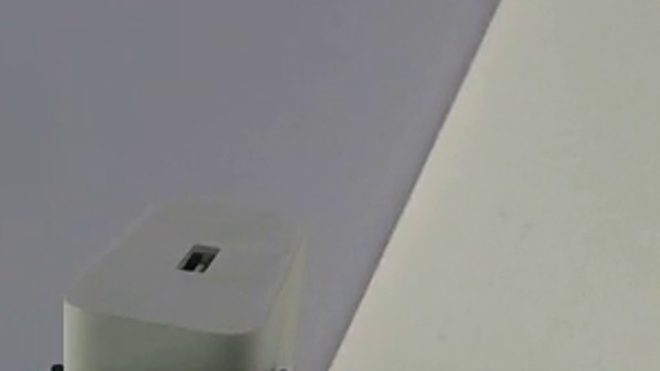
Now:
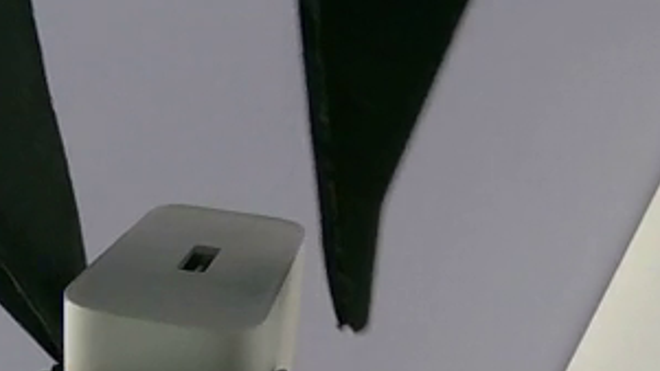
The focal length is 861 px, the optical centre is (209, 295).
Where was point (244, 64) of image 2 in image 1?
out of view
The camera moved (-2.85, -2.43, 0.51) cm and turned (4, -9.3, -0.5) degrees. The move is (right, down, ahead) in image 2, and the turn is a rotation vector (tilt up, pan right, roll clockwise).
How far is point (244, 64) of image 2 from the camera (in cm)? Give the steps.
Match in image 1: out of view, so can't triangulate
Depth ≈ 57.2 cm
